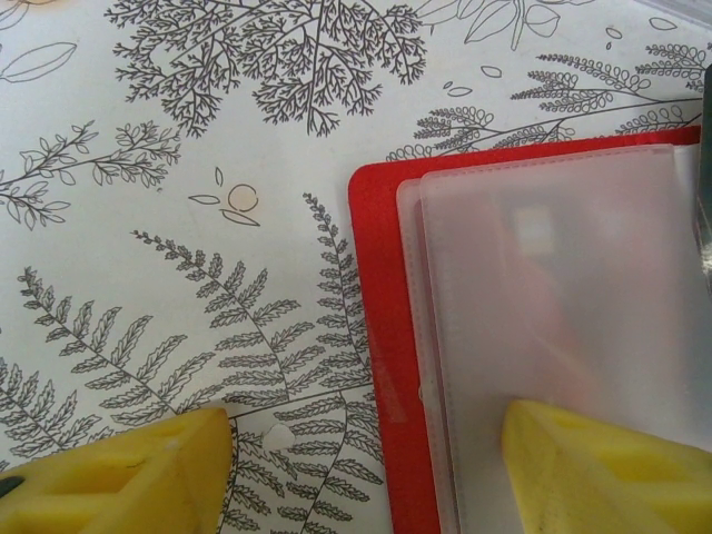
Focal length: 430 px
from the fingertips, is the red card under 100 mm away

yes

